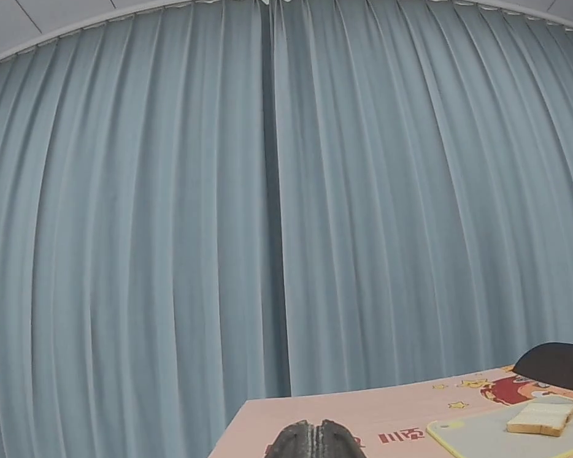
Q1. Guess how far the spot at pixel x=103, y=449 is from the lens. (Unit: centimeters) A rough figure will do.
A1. 108

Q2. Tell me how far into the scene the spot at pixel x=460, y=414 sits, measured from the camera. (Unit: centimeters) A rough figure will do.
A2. 43

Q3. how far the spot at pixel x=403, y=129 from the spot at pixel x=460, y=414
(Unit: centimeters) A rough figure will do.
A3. 133

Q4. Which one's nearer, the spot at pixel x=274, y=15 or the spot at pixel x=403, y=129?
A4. spot at pixel x=403, y=129

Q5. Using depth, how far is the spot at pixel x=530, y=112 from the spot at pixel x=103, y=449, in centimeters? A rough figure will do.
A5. 275

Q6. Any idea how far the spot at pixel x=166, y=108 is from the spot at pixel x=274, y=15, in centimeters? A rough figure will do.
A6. 84

